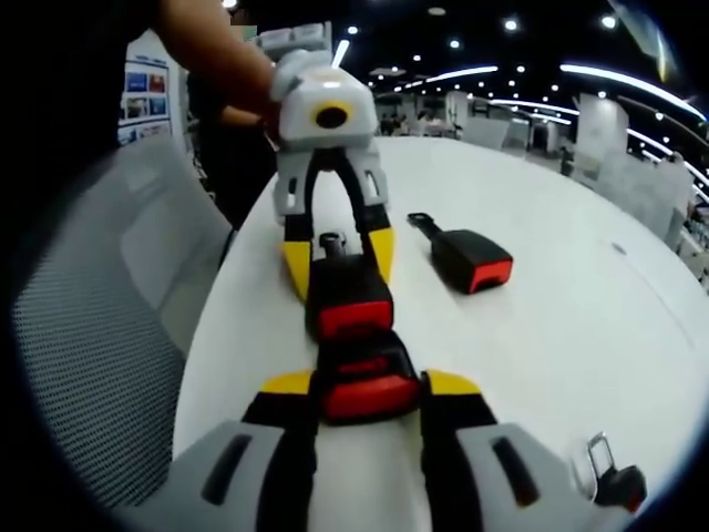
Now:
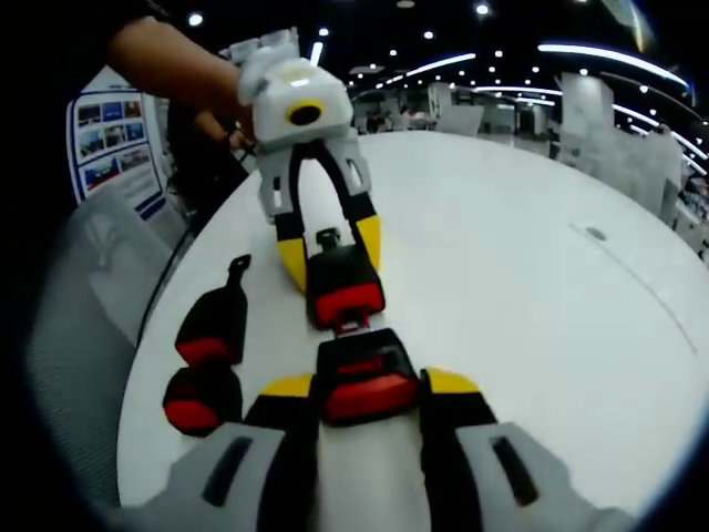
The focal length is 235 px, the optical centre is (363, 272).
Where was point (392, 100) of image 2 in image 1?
[409, 104]
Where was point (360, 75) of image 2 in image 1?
[381, 77]
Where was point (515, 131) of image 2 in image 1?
[528, 146]
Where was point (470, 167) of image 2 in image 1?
[509, 179]
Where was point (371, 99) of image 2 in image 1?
[389, 101]
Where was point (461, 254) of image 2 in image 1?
[535, 250]
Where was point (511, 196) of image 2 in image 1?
[551, 209]
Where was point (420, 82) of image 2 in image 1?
[439, 89]
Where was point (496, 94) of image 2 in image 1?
[513, 108]
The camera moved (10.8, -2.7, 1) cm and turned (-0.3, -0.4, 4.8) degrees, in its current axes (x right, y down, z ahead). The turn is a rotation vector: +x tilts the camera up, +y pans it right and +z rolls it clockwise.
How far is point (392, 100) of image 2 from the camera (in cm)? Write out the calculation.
Same point in image 1: (409, 104)
Lens distortion: too large to triangulate
Depth by eye ≈ 448.2 cm
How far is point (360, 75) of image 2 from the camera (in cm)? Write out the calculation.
Same point in image 1: (381, 77)
Lens distortion: too large to triangulate
Depth by eye ≈ 434.4 cm
